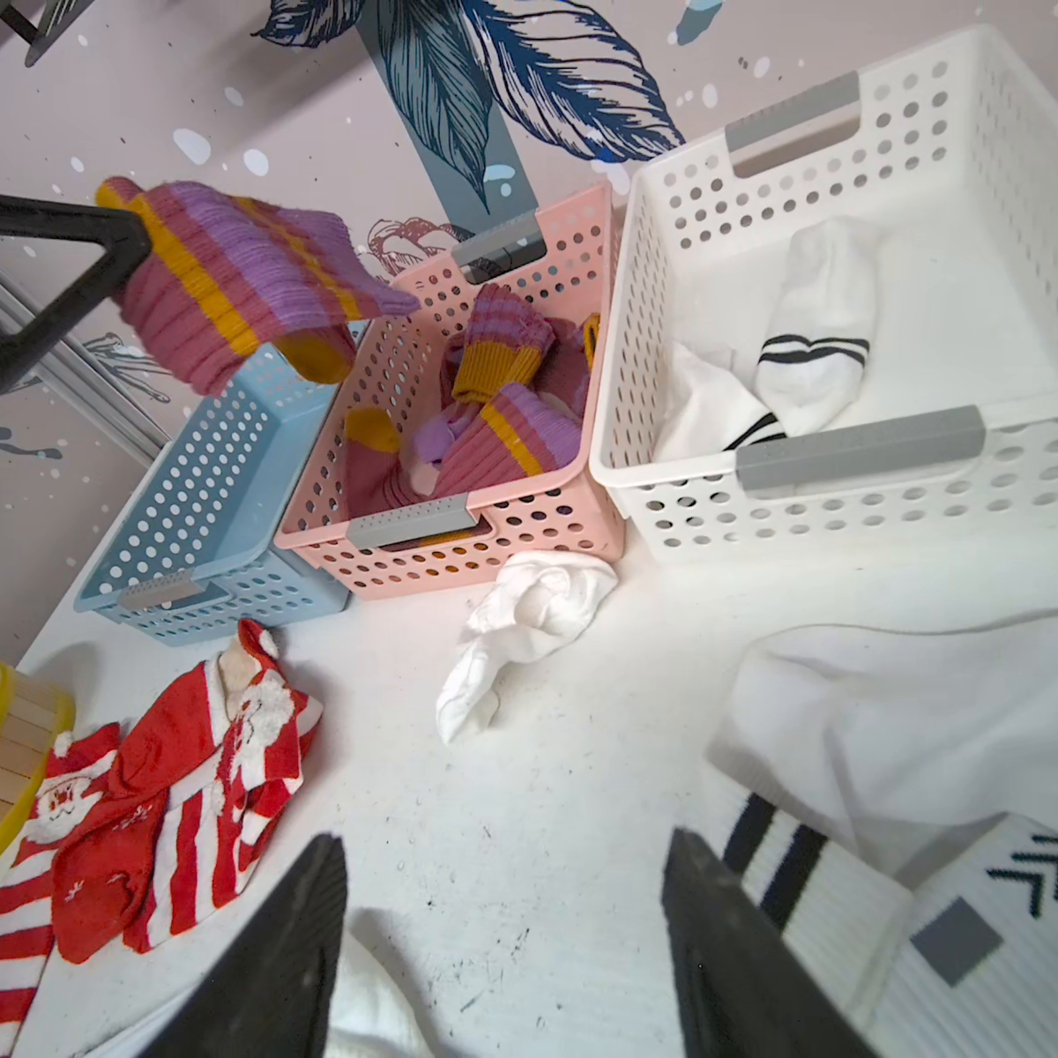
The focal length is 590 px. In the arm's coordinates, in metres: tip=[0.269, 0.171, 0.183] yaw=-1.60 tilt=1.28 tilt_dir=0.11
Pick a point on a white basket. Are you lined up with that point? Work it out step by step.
White basket: at (840, 515)
Going straight down, the gripper lands at: (719, 1021)
Offset right in the image ≈ 0.099 m
Offset up in the image ≈ 0.157 m
Image right, in the arm's axes = (cos(yaw), sin(yaw)) = (cos(-1.60), sin(-1.60)) = (-0.029, -1.000)
Image up, in the arm's axes = (-sin(yaw), cos(yaw)) = (1.000, -0.029)
Move = offset right × image right + offset up × image up = 0.099 × (-0.029, -1.000) + 0.157 × (1.000, -0.029) = (0.154, -0.104) m
Goal = tip + move = (0.269, 0.171) + (0.154, -0.104) = (0.423, 0.067) m
Length of the move = √(0.154² + (-0.104)²) = 0.186 m
Lined up (within 0.02 m)? 0.186 ≥ 0.02, so no
